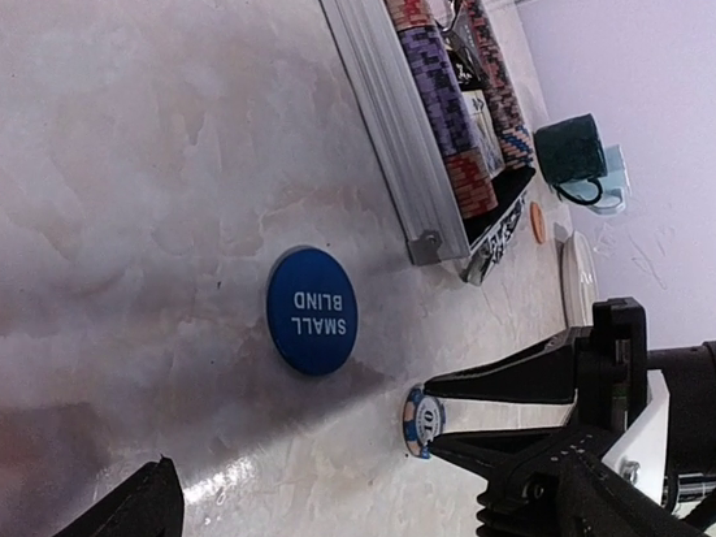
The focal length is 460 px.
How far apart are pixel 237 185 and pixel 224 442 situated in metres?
0.087

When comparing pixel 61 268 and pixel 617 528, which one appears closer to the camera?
pixel 617 528

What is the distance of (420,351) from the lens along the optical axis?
240 mm

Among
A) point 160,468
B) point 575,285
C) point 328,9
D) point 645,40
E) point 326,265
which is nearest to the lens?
point 160,468

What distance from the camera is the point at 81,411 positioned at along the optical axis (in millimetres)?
99

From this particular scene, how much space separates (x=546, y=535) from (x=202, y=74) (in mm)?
174

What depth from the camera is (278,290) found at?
0.529 feet

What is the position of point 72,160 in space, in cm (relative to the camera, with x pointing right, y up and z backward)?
(-7.8, 2.9, -10.6)

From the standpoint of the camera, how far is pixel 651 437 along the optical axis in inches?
4.25

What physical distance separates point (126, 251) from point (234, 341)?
4.6 centimetres

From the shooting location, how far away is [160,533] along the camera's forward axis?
8.3 cm

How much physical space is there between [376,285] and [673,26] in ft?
2.744

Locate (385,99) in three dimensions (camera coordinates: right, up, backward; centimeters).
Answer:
(1.3, 8.4, -21.8)

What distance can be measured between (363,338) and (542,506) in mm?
116

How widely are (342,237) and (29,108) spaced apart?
5.33 inches

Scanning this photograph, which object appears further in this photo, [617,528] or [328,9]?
[328,9]

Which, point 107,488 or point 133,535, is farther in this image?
point 107,488

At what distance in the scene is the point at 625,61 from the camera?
69.2cm

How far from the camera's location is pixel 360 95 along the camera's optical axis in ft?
0.733

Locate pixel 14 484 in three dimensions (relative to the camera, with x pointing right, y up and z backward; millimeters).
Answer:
(-82, -52, -80)

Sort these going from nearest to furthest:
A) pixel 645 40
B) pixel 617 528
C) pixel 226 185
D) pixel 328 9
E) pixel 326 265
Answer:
pixel 617 528, pixel 226 185, pixel 326 265, pixel 328 9, pixel 645 40

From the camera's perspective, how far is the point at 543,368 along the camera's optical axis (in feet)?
0.571

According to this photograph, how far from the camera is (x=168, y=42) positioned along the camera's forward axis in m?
0.136
